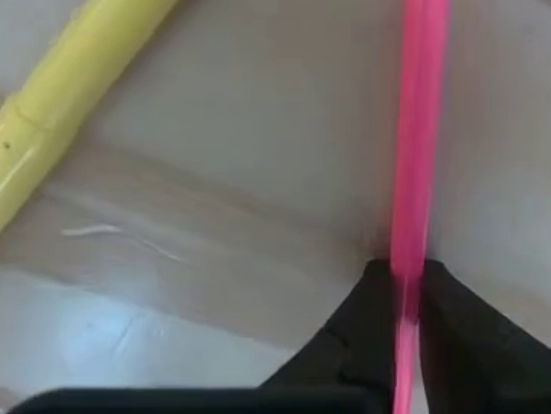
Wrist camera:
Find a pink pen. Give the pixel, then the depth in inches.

x=415, y=152, 4in

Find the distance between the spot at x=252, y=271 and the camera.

4in

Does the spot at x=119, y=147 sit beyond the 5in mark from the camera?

No

